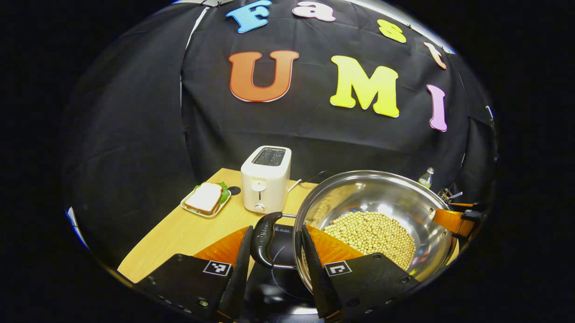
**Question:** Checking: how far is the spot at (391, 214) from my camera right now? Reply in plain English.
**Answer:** The estimated depth of the spot at (391, 214) from the camera is 0.224 m.

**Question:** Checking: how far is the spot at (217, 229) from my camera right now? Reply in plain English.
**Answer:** The estimated depth of the spot at (217, 229) from the camera is 0.328 m.

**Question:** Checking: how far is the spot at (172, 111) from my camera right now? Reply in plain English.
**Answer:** The estimated depth of the spot at (172, 111) from the camera is 0.499 m.

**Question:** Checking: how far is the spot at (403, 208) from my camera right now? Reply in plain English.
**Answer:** The estimated depth of the spot at (403, 208) from the camera is 0.219 m.

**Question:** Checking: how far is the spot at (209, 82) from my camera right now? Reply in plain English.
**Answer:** The estimated depth of the spot at (209, 82) from the camera is 0.524 m.

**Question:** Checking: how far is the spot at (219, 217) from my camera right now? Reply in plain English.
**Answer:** The estimated depth of the spot at (219, 217) from the camera is 0.373 m.

